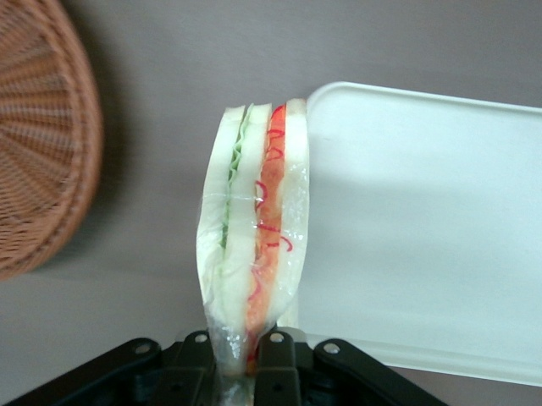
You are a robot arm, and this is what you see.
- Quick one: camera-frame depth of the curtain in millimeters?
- This photo doesn't show any curtain.
